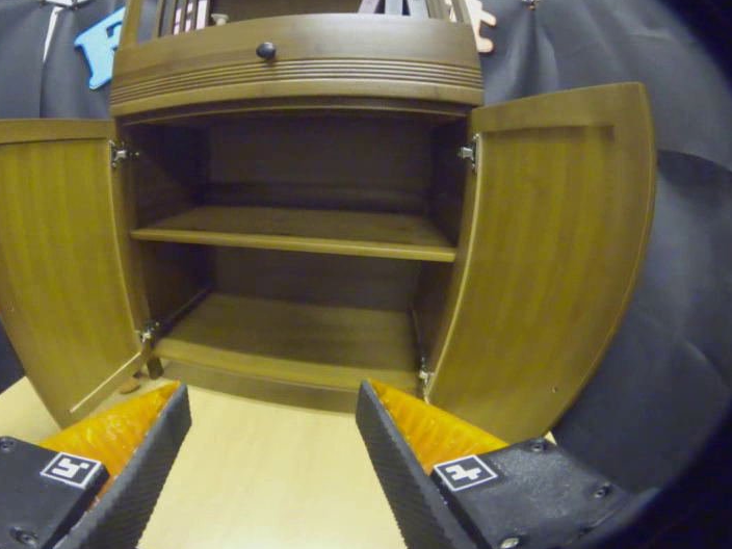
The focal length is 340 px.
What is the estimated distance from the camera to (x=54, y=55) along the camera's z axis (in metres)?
0.455

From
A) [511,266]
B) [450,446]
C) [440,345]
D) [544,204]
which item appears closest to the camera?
[450,446]

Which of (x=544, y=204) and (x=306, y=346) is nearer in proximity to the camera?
(x=544, y=204)

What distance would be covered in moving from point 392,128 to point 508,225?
1.531ft

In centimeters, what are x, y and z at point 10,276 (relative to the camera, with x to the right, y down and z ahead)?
(-40.0, 1.0, 21.6)

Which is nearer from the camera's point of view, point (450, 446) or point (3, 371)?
point (450, 446)

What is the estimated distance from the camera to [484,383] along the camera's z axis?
1.199 ft

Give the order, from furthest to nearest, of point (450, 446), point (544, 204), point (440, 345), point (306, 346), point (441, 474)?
point (306, 346) → point (440, 345) → point (544, 204) → point (450, 446) → point (441, 474)

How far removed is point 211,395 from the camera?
584 mm

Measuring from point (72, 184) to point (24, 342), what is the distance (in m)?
0.254

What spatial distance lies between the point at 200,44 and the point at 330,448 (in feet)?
2.492

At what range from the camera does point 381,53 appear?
0.337 m

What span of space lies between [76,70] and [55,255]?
90.1cm

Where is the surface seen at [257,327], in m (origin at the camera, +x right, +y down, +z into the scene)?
(-0.229, 0.131, 0.680)

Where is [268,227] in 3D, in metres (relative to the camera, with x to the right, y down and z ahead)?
(-0.154, -0.087, 0.511)

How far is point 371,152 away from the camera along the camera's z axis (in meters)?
0.697

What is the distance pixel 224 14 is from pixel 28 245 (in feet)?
2.822

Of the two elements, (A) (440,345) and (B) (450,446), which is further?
(A) (440,345)

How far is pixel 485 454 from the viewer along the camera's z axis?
0.274 feet

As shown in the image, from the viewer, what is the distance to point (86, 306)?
355mm

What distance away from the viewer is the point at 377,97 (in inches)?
14.20

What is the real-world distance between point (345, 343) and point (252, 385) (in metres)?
0.224

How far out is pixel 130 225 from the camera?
42.9 centimetres
